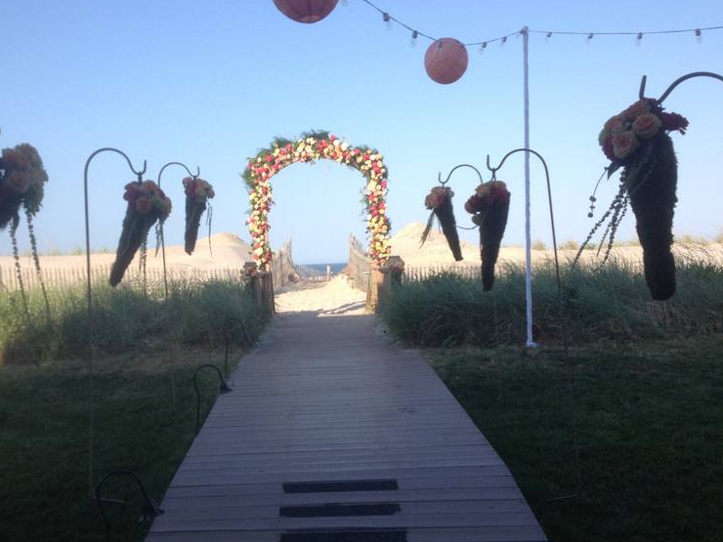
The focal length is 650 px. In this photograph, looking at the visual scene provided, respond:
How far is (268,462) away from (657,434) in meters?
3.21

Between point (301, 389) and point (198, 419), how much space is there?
155cm

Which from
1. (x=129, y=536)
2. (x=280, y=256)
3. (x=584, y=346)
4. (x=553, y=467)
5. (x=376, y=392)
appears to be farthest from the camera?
(x=280, y=256)

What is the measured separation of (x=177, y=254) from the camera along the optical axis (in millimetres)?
33238

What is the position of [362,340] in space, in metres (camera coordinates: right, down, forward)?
(0.02, 1.08, 10.09)

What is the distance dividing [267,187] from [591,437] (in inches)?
380

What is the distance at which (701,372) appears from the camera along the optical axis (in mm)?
7543

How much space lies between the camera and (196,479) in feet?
14.6

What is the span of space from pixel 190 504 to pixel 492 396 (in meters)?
3.63

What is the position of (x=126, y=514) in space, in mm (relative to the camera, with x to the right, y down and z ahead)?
(-1529, 1583, 4125)

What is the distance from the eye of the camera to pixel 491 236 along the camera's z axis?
4866 mm

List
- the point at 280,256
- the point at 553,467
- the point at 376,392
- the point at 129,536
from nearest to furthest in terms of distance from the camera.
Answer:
the point at 129,536 < the point at 553,467 < the point at 376,392 < the point at 280,256

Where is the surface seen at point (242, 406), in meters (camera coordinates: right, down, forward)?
(-1.16, 1.32, 6.26)

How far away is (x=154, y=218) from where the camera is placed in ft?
16.0

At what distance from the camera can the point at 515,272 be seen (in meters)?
10.9

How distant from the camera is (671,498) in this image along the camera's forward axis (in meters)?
4.23

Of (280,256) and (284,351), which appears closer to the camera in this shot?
(284,351)

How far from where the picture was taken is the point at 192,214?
21.3ft

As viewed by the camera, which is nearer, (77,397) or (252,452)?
(252,452)

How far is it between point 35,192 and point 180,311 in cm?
743

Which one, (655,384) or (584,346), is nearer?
(655,384)

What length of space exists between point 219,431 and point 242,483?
45.9 inches

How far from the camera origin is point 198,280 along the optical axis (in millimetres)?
12583
